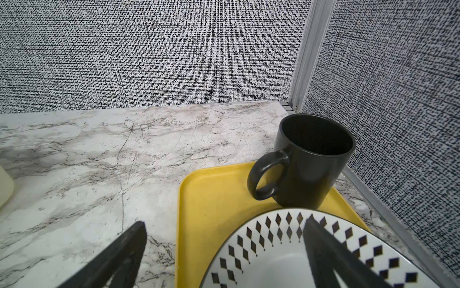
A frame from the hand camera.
Q: To reach the black mug from the image centre, should the gripper move towards or away from the image's left edge?
A: Away from
Q: Which way, left or right, should you tell someone standing behind the camera and facing the same way to turn so the black mug is straight ahead?
A: Right
